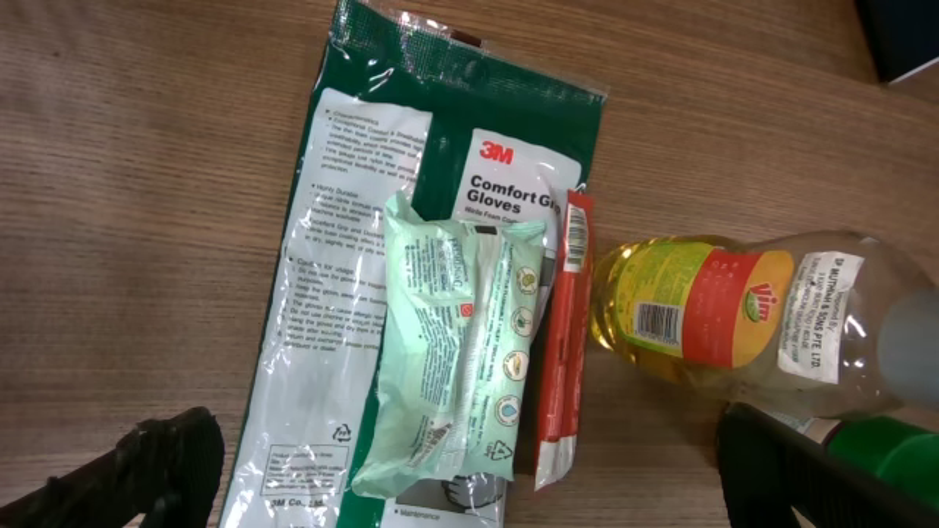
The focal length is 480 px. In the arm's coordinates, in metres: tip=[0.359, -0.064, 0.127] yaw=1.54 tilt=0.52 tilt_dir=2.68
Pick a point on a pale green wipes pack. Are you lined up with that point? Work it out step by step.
Pale green wipes pack: pixel (457, 352)
Spot straight below the gripper: (411, 349)
Error right in the picture ≈ 0.018 m
Error up in the picture ≈ 0.000 m
Picture right, in the arm's axes = (cos(yaw), sin(yaw)) = (cos(1.54), sin(1.54)) = (0.031, 1.000)
Picture up, in the arm's axes = (-sin(yaw), cos(yaw)) = (-1.000, 0.031)
Move = error right × picture right + error up × picture up = 0.018 × (0.031, 1.000) + 0.000 × (-1.000, 0.031) = (0.001, 0.018) m
Target = tip + move = (0.359, -0.064) + (0.001, 0.018) = (0.360, -0.046) m
Length of the move = √(0.001² + 0.018²) = 0.018 m
Lined up (within 0.02 m)? 0.018 < 0.02, so yes
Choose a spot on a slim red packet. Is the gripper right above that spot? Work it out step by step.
Slim red packet: pixel (559, 352)
Spot straight below the gripper: (411, 349)
Error right in the picture ≈ 0.074 m
Error up in the picture ≈ -0.007 m
Picture right, in the arm's axes = (cos(yaw), sin(yaw)) = (cos(1.54), sin(1.54)) = (0.031, 1.000)
Picture up, in the arm's axes = (-sin(yaw), cos(yaw)) = (-1.000, 0.031)
Move = error right × picture right + error up × picture up = 0.074 × (0.031, 1.000) + (-0.007) × (-1.000, 0.031) = (0.009, 0.074) m
Target = tip + move = (0.359, -0.064) + (0.009, 0.074) = (0.368, 0.010) m
Length of the move = √(0.009² + 0.074²) = 0.075 m
Lined up (within 0.02 m)? 0.075 ≥ 0.02, so no
